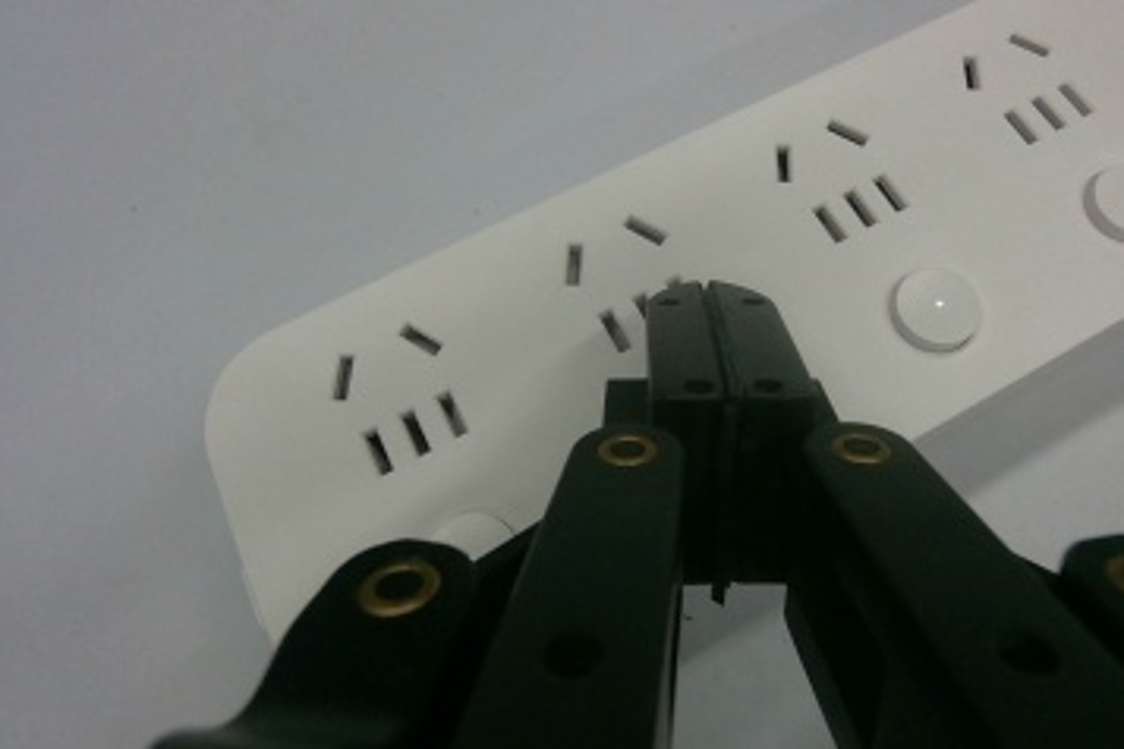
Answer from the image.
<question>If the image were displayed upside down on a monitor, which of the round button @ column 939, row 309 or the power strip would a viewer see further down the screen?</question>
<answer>the power strip</answer>
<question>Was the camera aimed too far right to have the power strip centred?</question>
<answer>no</answer>
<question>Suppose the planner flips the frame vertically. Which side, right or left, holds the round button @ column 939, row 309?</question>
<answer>right</answer>
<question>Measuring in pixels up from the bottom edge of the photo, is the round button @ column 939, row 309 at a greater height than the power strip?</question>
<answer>no</answer>
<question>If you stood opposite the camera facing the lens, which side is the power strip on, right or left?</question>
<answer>left</answer>
